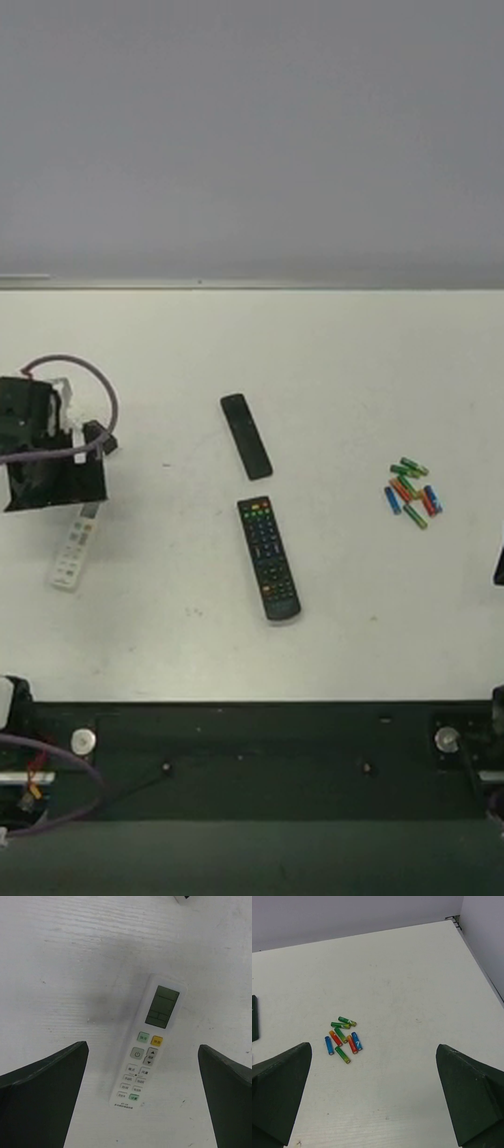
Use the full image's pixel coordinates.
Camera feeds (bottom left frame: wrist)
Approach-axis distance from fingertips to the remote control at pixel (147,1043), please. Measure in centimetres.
3.3

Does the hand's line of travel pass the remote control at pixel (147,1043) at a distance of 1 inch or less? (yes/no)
no

